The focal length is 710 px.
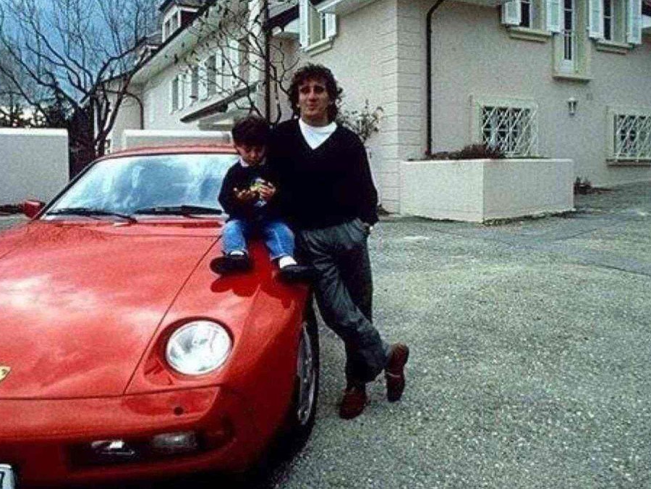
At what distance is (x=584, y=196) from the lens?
14788 millimetres

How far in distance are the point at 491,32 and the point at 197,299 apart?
13145mm

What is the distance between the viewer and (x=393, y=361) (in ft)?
11.3

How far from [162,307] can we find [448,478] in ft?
4.20

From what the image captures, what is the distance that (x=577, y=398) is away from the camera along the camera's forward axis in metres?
3.63

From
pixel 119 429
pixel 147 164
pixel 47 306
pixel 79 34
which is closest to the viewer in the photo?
pixel 119 429

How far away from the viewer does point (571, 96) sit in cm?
1581

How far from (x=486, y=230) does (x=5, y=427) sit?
28.6ft

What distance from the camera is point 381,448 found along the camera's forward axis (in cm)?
302

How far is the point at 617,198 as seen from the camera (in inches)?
557

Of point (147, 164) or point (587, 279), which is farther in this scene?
point (587, 279)

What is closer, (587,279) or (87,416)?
(87,416)

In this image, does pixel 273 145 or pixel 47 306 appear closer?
pixel 47 306

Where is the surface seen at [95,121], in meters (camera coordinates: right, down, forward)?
(-10.57, -5.64, 31.90)

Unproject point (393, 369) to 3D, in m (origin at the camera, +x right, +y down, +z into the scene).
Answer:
(0.33, 0.60, 3.46)

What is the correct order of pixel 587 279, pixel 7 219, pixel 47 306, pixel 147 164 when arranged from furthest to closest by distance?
pixel 7 219 > pixel 587 279 > pixel 147 164 > pixel 47 306

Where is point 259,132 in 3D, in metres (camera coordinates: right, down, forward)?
(-0.30, -0.50, 3.14)

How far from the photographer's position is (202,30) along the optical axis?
801 inches

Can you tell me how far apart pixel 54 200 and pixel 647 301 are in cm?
450

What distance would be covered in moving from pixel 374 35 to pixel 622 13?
6796mm

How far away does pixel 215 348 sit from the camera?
2.30 metres

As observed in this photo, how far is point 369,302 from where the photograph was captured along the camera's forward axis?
347 centimetres

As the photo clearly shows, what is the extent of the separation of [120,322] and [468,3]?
42.5 feet
